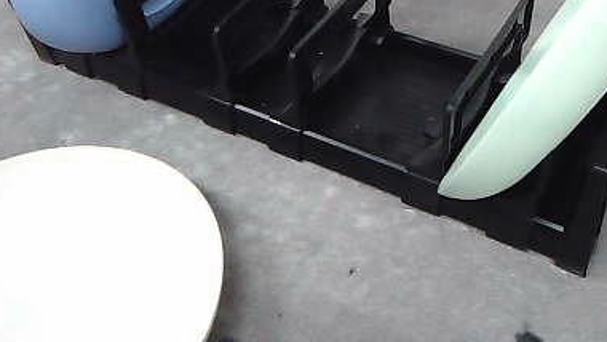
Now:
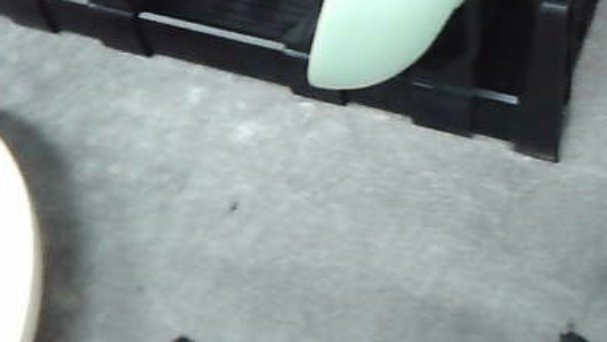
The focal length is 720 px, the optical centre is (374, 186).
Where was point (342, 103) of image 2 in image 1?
[437, 213]
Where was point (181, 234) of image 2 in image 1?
[312, 283]
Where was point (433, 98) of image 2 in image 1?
[504, 219]
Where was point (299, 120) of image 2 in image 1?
[404, 220]
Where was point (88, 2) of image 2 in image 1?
[268, 117]
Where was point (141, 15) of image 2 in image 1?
[305, 132]
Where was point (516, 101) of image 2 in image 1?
[563, 230]
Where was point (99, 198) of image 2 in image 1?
[255, 251]
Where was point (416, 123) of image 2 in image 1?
[487, 236]
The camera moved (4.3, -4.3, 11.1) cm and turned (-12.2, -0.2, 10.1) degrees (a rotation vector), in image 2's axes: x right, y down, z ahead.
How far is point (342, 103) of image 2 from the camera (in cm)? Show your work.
In image 1: (437, 213)
Lens distortion: small
Corrected for the turn = (437, 213) rotated by (12.2, 0.2, -10.1) degrees = (431, 47)
Parallax in x = 431 - 342 = 89 px
Pixels from centre = 431 - 374 = 57 px
Depth = (focal length * move right - pixels from centre * move ahead) / parallax = (720 * 4.3 - 57 * 11.1) / 89 = (3096 - 632.7) / 89 = 2463.3 / 89 = 27.7 cm
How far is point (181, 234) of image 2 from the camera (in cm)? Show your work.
In image 1: (312, 283)
Lens distortion: small
Corrected for the turn = (312, 283) rotated by (12.2, 0.2, -10.1) degrees = (319, 139)
Parallax in x = 319 - 181 = 138 px
Pixels from centre = 319 - 374 = -55 px
Depth = (focal length * move right - pixels from centre * move ahead) / parallax = (720 * 4.3 - (-55) * 11.1) / 138 = (3096 - (-610.5)) / 138 = 3706.5 / 138 = 26.9 cm
